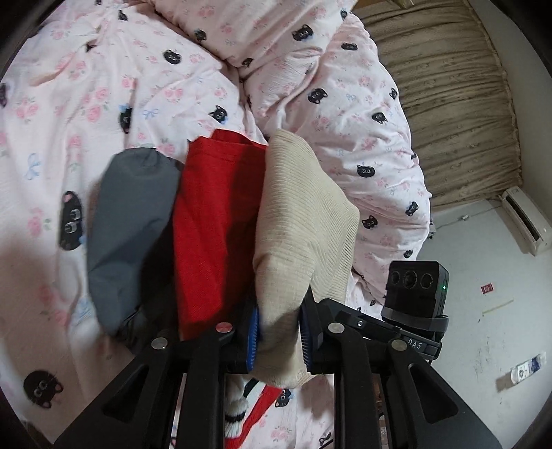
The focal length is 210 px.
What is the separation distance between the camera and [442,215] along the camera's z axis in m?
1.991

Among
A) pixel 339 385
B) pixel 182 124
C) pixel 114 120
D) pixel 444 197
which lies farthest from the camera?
pixel 444 197

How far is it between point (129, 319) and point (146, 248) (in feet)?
0.149

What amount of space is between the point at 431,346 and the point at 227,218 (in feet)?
0.666

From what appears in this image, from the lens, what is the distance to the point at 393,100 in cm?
33.6

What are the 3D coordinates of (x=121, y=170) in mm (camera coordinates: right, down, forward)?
(-85, -34, 89)

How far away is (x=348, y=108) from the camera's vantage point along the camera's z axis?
0.295m

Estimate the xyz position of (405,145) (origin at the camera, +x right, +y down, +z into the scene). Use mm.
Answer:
(260, -177, 343)

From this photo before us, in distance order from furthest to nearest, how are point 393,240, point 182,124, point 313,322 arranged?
point 393,240
point 182,124
point 313,322

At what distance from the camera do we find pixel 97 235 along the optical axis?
0.262ft

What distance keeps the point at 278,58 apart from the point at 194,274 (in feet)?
1.104

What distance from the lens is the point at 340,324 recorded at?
0.077m

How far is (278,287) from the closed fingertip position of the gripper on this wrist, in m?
0.038

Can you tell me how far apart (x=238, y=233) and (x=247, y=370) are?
0.073 m

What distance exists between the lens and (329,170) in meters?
0.340

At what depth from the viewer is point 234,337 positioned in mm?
75

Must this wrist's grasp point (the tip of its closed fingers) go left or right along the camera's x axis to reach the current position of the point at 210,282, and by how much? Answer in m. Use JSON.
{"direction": "left", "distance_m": 0.032}

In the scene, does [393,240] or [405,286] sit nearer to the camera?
[405,286]

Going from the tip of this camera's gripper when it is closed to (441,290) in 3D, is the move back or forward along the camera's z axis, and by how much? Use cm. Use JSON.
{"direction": "forward", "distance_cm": 3.6}

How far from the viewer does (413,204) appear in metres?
0.338

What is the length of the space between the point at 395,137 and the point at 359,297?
403 mm

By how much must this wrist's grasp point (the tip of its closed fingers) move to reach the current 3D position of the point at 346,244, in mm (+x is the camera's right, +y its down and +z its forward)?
(56, -26, 33)

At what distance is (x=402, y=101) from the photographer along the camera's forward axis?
4.818 feet

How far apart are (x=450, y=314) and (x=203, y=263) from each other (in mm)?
1997

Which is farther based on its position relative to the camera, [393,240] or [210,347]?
[393,240]

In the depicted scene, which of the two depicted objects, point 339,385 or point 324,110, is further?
point 324,110

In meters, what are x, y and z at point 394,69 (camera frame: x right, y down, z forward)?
(1.094, -1.523, 1.289)
